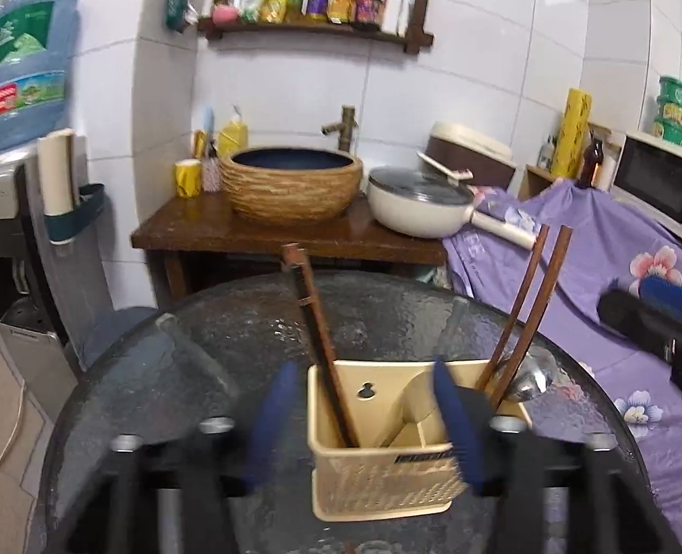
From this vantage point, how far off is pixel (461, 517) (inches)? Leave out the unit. 9.5
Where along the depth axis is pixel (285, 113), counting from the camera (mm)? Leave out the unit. 988
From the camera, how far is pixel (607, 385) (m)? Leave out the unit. 0.515
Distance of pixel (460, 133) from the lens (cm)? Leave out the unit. 85.9
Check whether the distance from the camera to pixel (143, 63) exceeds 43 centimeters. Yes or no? yes
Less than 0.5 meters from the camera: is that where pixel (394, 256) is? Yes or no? no
